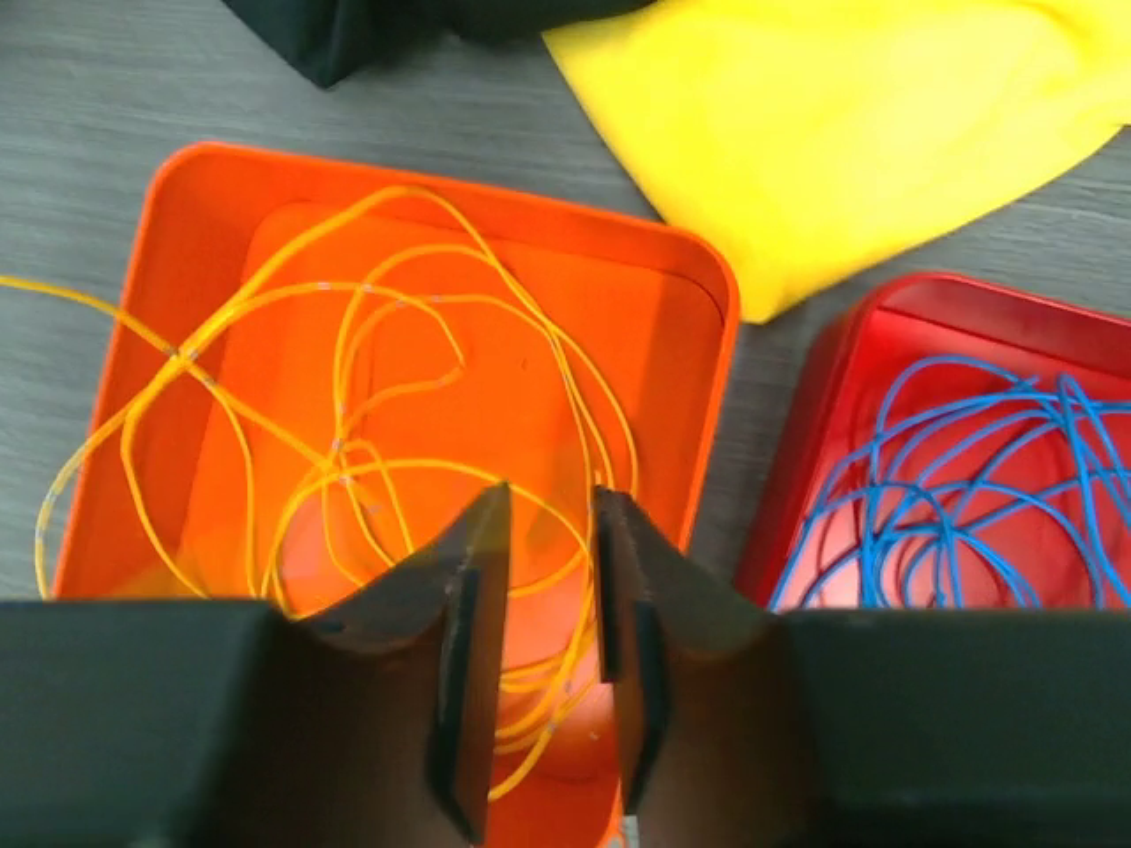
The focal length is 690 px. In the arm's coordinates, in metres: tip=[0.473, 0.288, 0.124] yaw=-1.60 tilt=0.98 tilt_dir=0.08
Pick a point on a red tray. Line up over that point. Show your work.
Red tray: at (921, 317)
Where the gripper would land: (601, 501)
Error right in the picture ~ 0.106 m
Error up in the picture ~ 0.061 m
Picture right, in the arm's axes = (cos(yaw), sin(yaw)) = (cos(-1.60), sin(-1.60)) = (-0.029, -1.000)
Picture up, in the arm's axes = (-sin(yaw), cos(yaw)) = (1.000, -0.029)
Move = error right * picture right + error up * picture up = 0.106 * (-0.029, -1.000) + 0.061 * (1.000, -0.029) = (0.058, -0.108) m
Goal = tip + move = (0.473, 0.288) + (0.058, -0.108) = (0.531, 0.180) m
Distance to move = sqrt(0.058**2 + (-0.108)**2) = 0.123 m
Already lined up (within 0.02 m)? 0.123 >= 0.02, so no
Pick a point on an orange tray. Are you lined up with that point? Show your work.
Orange tray: at (638, 290)
Where the gripper would land: (601, 501)
Error right in the picture ~ 0.013 m
Error up in the picture ~ 0.073 m
Picture right, in the arm's axes = (cos(yaw), sin(yaw)) = (cos(-1.60), sin(-1.60)) = (-0.029, -1.000)
Picture up, in the arm's axes = (-sin(yaw), cos(yaw)) = (1.000, -0.029)
Move = error right * picture right + error up * picture up = 0.013 * (-0.029, -1.000) + 0.073 * (1.000, -0.029) = (0.073, -0.015) m
Goal = tip + move = (0.473, 0.288) + (0.073, -0.015) = (0.546, 0.273) m
Distance to move = sqrt(0.073**2 + (-0.015)**2) = 0.075 m
Lined up (within 0.02 m)? 0.075 >= 0.02, so no
